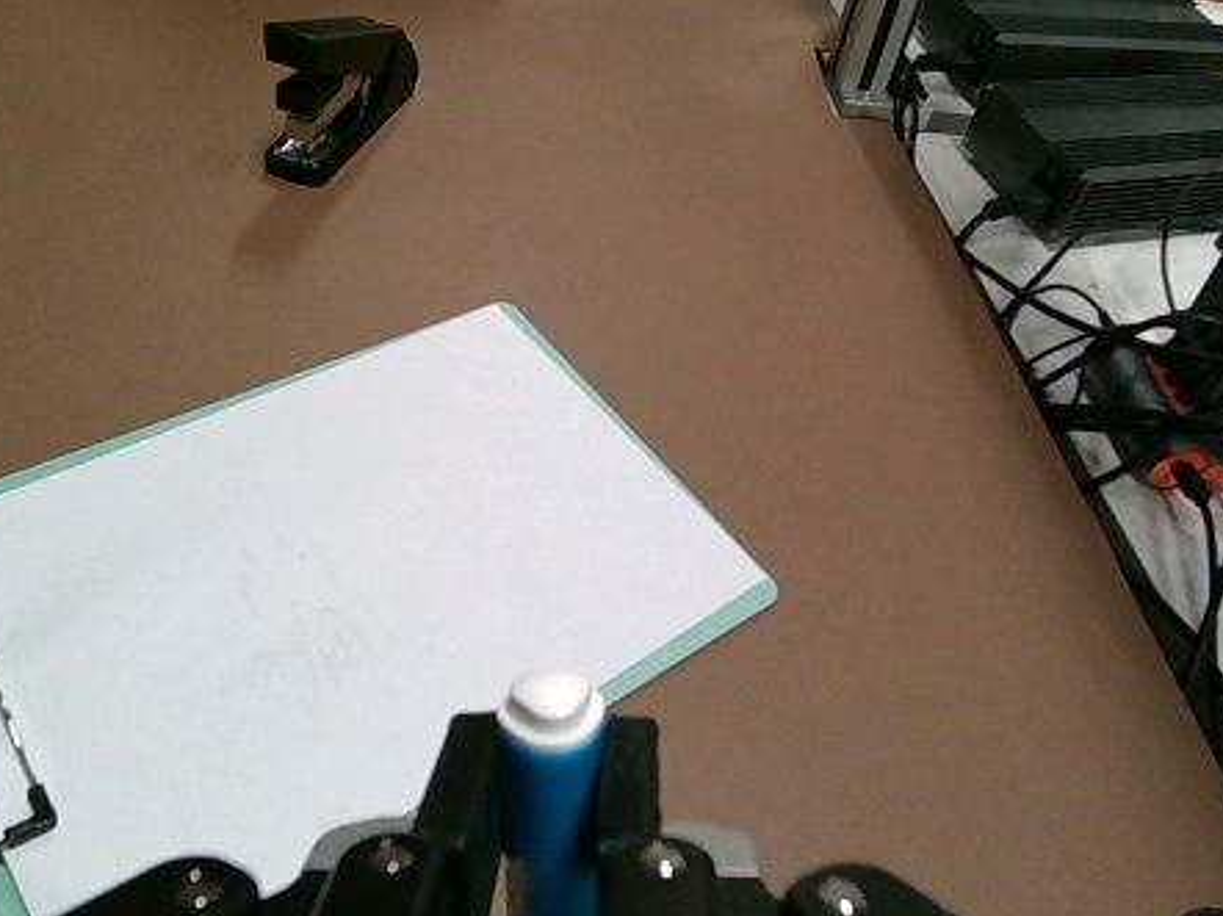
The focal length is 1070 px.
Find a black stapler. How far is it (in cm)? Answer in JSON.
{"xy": [355, 62], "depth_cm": 62.6}
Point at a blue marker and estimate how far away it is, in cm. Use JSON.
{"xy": [552, 718], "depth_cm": 13.9}
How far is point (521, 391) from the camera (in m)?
0.53
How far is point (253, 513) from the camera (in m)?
0.45
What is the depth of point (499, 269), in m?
0.60
